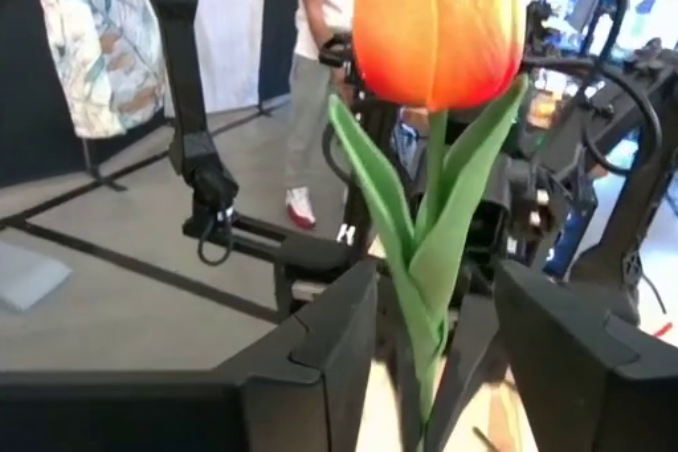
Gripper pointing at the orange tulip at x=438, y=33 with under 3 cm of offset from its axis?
no
